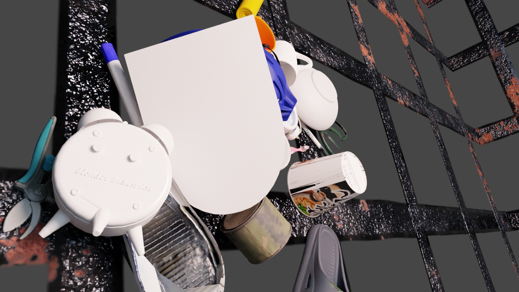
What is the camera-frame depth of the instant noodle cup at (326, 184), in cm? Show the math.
Edge pixels: (291, 197), (360, 162)
True span across the line of sight ≈ 16.0 cm
Apparent span = sqrt((360 - 291)^2 + (197 - 162)^2) = 77 px
Focal length ≈ 370 px
Distance from the camera = focal length * true span / apparent span = 370 * 16.0 / 77 = 76.9 cm
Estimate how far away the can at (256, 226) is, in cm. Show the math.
Edge pixels: (229, 214), (268, 259)
True span across the line of sight ≈ 9.6 cm
Apparent span = sqrt((268 - 229)^2 + (259 - 214)^2) = 60 px
Distance from the camera = focal length * true span / apparent span = 370 * 9.6 / 60 = 59.2 cm
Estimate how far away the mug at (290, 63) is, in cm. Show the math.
Edge pixels: (276, 40), (294, 83)
True span across the line of sight ≈ 10.2 cm
Apparent span = sqrt((294 - 276)^2 + (83 - 40)^2) = 47 px
Distance from the camera = focal length * true span / apparent span = 370 * 10.2 / 47 = 80.3 cm
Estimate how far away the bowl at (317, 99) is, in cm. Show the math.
Edge pixels: (314, 68), (314, 129)
True span across the line of sight ≈ 14.6 cm
Apparent span = 129 - 68 = 61 px
Distance from the camera = focal length * true span / apparent span = 370 * 14.6 / 61 = 88.6 cm
